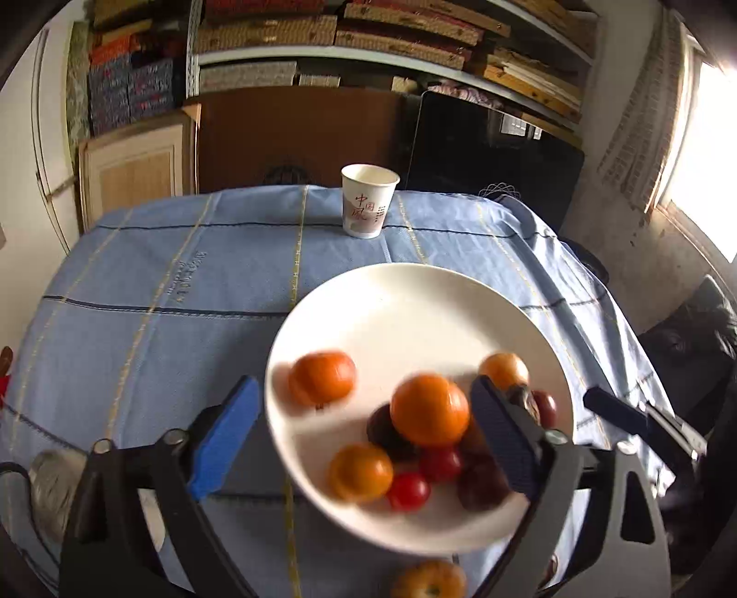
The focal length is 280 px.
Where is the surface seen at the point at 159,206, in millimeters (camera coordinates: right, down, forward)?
(-349, -164, 368)

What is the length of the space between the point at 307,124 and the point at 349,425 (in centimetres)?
109.0

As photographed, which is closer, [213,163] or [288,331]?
[288,331]

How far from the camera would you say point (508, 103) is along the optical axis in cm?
99.5

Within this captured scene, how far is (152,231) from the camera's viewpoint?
0.325 meters

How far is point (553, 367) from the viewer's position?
0.222 meters

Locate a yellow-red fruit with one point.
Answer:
[429,580]

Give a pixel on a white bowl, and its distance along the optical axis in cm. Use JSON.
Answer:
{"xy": [415, 313], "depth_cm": 27.5}

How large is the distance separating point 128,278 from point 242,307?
0.171 meters

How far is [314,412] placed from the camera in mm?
190

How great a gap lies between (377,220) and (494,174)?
1.024 meters

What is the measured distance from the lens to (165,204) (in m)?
0.374

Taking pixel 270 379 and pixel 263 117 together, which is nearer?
pixel 270 379

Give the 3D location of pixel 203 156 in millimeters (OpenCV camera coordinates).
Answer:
(-645, -588, 890)

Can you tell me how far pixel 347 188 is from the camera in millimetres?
327

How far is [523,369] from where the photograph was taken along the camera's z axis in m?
0.199

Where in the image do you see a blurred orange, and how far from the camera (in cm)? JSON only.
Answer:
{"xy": [323, 377], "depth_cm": 17.4}

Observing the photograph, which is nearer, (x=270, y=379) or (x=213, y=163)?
(x=270, y=379)

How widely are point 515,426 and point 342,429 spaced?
142 millimetres

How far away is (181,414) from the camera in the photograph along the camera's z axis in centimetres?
17.5

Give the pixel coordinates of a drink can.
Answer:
(51, 479)

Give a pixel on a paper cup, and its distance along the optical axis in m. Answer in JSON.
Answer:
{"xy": [369, 200], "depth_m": 0.327}
